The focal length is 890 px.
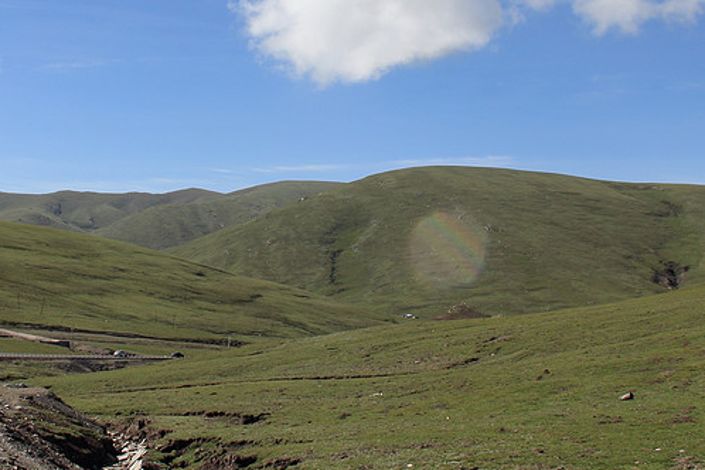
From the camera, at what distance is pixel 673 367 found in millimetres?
39742

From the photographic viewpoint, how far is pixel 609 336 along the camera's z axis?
5604 cm

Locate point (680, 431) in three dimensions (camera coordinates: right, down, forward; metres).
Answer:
(8.85, 5.32, 27.11)

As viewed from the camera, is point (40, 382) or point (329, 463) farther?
point (40, 382)

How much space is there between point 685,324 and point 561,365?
12050 mm

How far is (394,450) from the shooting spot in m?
29.0

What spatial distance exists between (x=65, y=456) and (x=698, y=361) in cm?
2554

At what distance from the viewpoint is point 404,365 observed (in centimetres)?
6211

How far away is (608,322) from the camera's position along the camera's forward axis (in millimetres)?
62363

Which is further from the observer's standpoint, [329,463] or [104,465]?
[104,465]

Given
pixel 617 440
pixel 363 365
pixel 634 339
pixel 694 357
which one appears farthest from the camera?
pixel 363 365

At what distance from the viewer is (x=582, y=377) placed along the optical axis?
41196 mm

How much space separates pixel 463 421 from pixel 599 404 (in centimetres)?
484

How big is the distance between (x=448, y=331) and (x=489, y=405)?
3649cm

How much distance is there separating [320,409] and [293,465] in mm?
13653

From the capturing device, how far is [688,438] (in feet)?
85.0

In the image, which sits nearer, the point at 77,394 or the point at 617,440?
the point at 617,440

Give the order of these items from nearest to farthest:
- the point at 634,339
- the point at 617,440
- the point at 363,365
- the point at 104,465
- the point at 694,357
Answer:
1. the point at 617,440
2. the point at 104,465
3. the point at 694,357
4. the point at 634,339
5. the point at 363,365

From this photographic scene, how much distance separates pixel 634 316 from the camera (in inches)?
2502

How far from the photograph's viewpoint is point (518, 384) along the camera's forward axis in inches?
1666

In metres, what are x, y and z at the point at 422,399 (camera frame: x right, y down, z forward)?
(2.95, 7.39, 42.30)

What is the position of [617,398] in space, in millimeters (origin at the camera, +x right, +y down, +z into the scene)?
(9449, 5861, 35330)

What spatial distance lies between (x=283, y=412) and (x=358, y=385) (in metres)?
10.8
